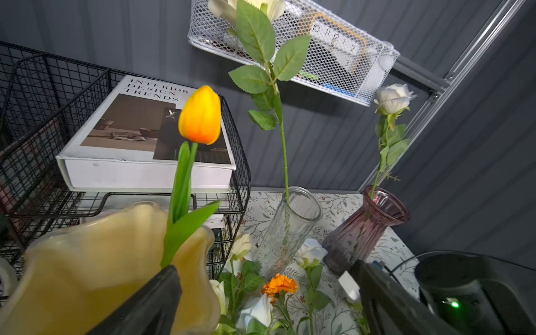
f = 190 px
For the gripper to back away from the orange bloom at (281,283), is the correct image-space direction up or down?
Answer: up
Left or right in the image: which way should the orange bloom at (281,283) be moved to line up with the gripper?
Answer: left
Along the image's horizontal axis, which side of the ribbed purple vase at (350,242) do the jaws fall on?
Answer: left
